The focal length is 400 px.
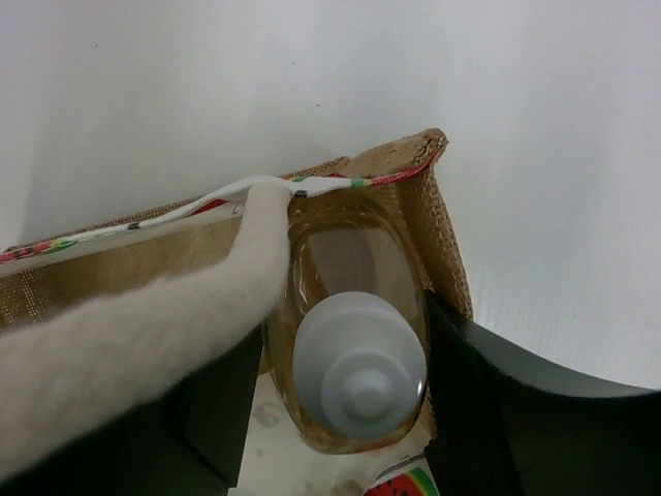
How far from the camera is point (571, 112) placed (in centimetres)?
27.0

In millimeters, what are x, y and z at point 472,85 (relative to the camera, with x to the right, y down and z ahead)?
(90, -108, 264)

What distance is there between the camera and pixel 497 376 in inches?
2.97

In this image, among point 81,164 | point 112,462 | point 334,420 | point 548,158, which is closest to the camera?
point 112,462

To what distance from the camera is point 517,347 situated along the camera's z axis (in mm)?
92

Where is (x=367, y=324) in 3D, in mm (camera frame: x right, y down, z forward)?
(8, 19, 100)

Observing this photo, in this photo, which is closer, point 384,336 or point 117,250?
point 384,336

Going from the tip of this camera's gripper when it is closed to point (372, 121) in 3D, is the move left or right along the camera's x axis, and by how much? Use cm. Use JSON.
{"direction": "right", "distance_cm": 2.3}

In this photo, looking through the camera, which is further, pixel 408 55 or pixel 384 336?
pixel 408 55

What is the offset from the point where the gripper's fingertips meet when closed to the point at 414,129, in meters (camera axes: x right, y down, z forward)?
(0.051, -0.097, 0.114)

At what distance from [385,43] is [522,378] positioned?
0.243 m

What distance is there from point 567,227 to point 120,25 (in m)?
0.318

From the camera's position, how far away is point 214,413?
9.5 cm

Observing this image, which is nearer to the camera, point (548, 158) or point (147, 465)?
point (147, 465)

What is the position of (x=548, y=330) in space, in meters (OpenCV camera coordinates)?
(0.148, 0.056, 0.277)

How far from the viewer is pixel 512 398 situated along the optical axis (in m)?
0.066

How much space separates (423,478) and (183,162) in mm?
218

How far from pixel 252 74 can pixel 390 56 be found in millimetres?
90

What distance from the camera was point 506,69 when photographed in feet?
0.869

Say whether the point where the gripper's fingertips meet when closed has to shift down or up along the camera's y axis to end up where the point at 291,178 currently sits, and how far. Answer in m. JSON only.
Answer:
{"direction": "up", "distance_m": 0.063}

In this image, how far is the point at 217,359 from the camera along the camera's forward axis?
9.7 centimetres

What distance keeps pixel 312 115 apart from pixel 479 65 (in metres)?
0.115

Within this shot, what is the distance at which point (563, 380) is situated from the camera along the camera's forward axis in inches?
2.73

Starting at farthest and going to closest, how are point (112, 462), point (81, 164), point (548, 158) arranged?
point (548, 158) → point (81, 164) → point (112, 462)

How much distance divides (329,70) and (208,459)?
0.233 metres

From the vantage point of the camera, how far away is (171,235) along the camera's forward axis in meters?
0.261

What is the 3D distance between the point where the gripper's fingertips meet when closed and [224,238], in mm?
129
